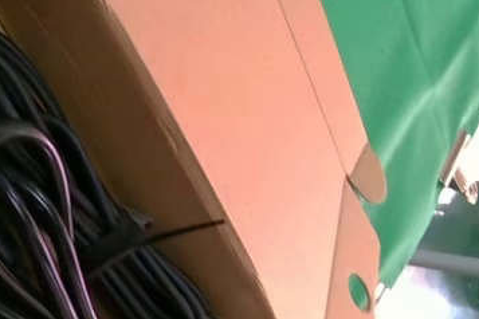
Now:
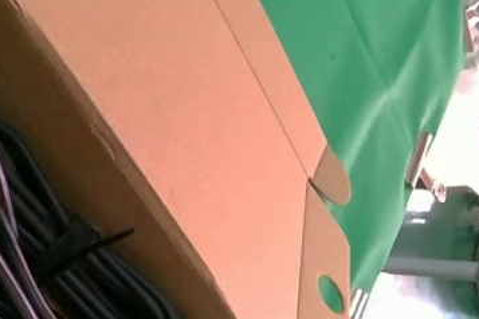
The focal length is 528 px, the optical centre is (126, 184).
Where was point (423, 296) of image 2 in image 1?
[432, 288]
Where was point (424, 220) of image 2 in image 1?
[443, 212]
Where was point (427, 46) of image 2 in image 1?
[476, 44]
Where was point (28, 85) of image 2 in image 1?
[101, 75]
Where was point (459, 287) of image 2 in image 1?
[470, 282]
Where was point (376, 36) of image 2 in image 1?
[427, 32]
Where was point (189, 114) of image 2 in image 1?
[245, 108]
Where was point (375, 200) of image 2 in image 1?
[406, 198]
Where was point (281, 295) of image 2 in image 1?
[313, 289]
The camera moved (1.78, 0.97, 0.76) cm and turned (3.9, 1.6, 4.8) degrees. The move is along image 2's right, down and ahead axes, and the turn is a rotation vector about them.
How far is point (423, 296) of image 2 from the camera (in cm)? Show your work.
Same point in image 1: (432, 288)
Lens distortion: small
Corrected for the turn = (432, 288) rotated by (-3.9, -1.6, -4.8) degrees = (426, 298)
Parallax in x = 426 − 423 = 3 px, too small to triangulate
Estimated depth ≈ 235.5 cm
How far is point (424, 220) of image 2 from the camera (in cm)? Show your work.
Same point in image 1: (443, 212)
Lens distortion: small
Corrected for the turn = (443, 212) rotated by (-3.9, -1.6, -4.8) degrees = (427, 222)
Parallax in x = 427 − 424 = 3 px, too small to triangulate
Estimated depth ≈ 246.9 cm
